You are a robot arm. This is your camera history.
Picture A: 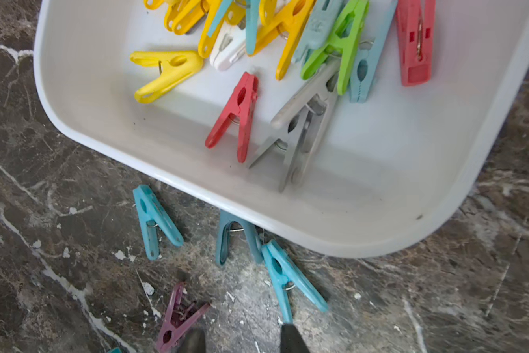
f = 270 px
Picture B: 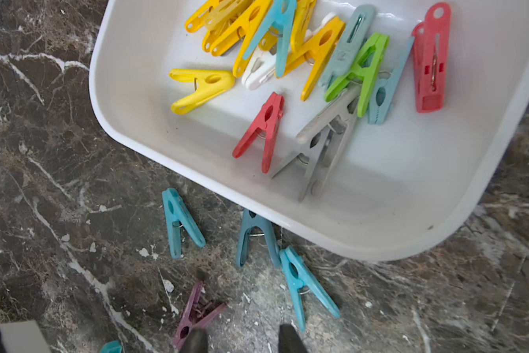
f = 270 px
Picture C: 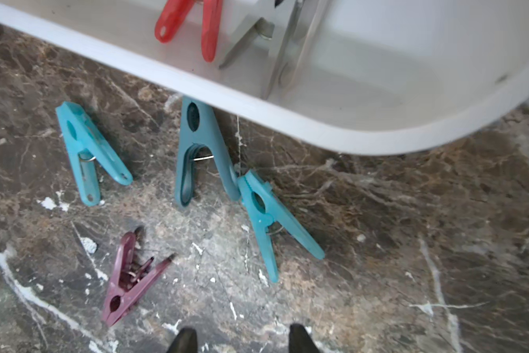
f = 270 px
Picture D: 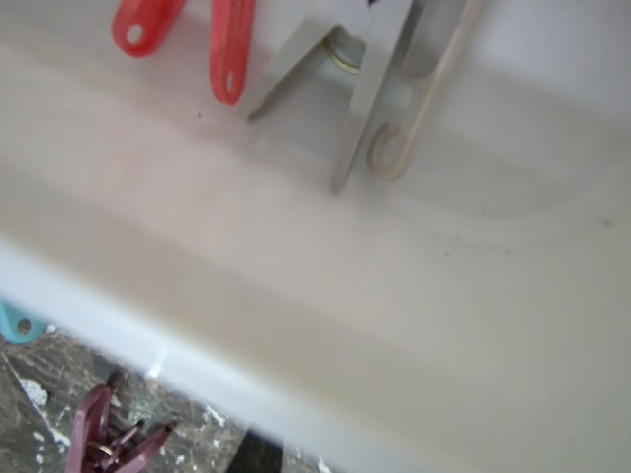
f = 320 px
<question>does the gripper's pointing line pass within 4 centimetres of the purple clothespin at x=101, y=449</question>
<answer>no</answer>
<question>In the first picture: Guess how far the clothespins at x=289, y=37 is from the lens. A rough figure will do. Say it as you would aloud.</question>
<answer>seventeen centimetres</answer>
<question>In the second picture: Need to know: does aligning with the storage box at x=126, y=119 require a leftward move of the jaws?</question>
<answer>yes</answer>
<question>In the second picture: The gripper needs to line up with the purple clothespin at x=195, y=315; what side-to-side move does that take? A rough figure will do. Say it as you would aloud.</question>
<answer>four centimetres to the left</answer>
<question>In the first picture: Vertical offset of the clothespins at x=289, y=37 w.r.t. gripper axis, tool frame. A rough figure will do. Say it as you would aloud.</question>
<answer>nine centimetres up</answer>
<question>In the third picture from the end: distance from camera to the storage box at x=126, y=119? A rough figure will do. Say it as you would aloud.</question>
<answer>twenty centimetres</answer>
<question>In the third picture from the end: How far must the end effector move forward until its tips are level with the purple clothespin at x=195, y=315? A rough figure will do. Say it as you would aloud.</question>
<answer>nine centimetres</answer>
